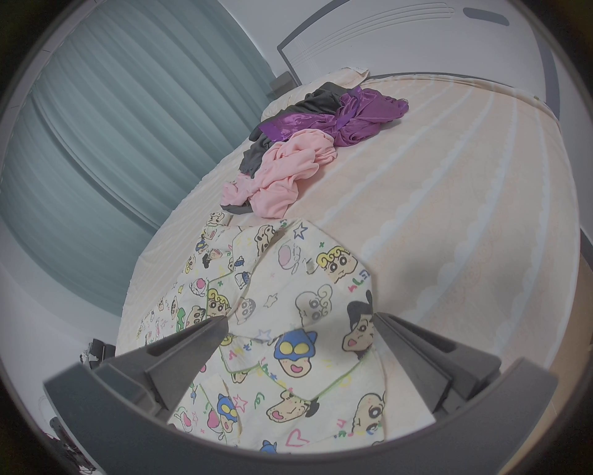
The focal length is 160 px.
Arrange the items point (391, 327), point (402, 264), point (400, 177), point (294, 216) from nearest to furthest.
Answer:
1. point (391, 327)
2. point (402, 264)
3. point (400, 177)
4. point (294, 216)

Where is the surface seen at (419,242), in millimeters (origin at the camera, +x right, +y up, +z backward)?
(125, -5, -136)

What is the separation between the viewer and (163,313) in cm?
30.6

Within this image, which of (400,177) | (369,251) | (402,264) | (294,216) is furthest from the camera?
(294,216)

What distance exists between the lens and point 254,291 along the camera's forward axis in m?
0.21

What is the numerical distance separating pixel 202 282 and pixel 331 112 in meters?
0.50

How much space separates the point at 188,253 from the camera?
0.40m

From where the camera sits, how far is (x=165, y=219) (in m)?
1.21

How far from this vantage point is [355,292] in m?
0.12

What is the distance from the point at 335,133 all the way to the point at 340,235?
9.12 inches

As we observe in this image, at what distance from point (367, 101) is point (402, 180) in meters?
0.23

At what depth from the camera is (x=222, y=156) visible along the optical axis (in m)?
1.21

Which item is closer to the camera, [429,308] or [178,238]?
[429,308]

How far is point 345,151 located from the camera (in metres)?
0.29

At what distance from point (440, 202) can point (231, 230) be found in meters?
0.31

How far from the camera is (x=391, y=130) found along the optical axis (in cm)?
25.8

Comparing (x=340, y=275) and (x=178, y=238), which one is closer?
(x=340, y=275)

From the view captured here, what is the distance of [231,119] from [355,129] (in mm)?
1300

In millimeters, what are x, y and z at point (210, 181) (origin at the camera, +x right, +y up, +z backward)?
(-443, 286, -736)

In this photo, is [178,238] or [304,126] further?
[178,238]

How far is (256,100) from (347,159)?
1.48 metres

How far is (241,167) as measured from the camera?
1.243ft

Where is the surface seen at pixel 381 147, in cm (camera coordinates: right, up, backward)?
(15.3, 16.1, -24.2)
